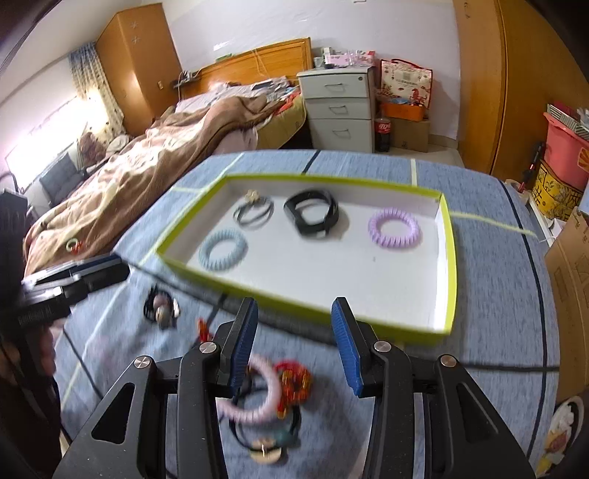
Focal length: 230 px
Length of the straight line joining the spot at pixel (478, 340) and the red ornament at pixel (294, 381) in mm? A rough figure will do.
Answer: 144 millimetres
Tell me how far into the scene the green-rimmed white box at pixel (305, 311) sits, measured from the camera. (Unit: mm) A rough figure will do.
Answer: 152 millimetres
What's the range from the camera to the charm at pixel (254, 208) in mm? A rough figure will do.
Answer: 281 millimetres
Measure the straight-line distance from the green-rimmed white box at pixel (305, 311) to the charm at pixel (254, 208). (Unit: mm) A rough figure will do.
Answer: 169 millimetres
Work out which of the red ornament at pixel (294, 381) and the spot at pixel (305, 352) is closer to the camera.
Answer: the red ornament at pixel (294, 381)
